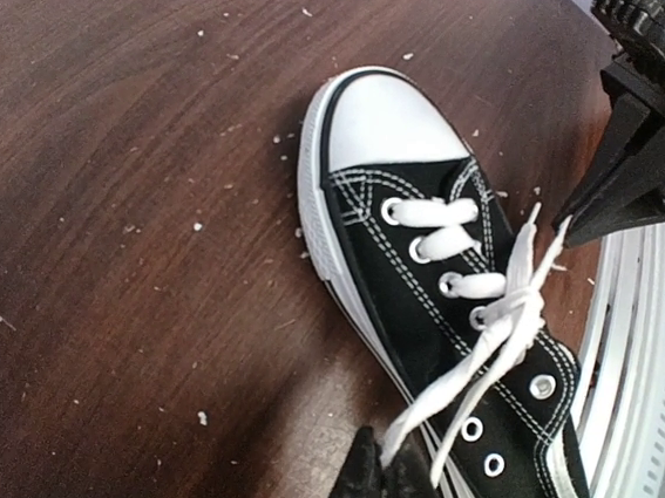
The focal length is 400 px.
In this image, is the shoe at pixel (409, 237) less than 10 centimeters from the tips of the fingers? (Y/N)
Y
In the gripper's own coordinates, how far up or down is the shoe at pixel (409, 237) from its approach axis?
up: 3.1 centimeters
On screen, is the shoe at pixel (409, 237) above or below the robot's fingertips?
above
